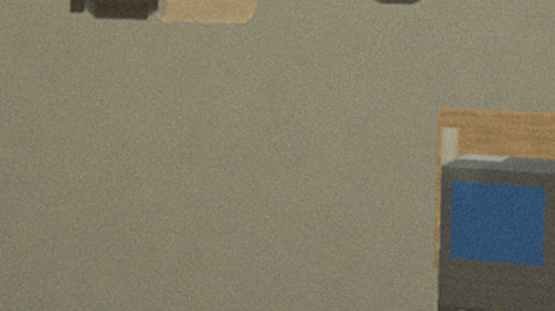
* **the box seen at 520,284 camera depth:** 66.2 centimetres.
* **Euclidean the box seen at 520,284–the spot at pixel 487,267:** 2.1 centimetres.
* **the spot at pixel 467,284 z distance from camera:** 67.4 centimetres.
